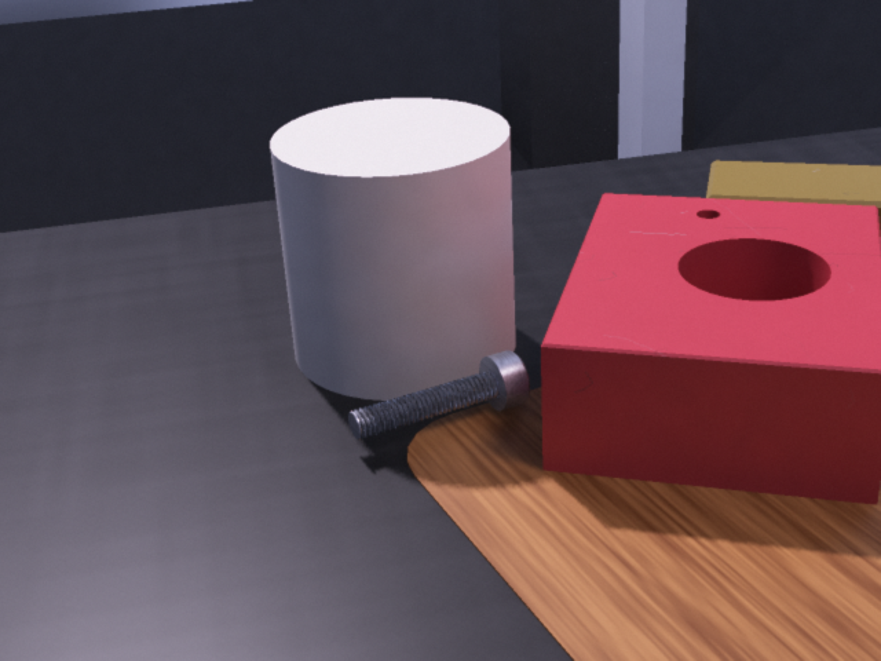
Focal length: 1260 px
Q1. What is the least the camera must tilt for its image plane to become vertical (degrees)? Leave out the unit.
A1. 27

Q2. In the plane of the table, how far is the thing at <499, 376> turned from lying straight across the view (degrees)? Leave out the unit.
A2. 27

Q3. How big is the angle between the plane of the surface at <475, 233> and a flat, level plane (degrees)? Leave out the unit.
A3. 90

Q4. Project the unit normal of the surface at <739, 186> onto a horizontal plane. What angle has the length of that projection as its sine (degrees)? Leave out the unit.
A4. 0

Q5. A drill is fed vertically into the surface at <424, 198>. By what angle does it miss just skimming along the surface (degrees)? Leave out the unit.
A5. 0

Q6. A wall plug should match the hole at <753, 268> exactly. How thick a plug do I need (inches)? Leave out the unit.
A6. 1

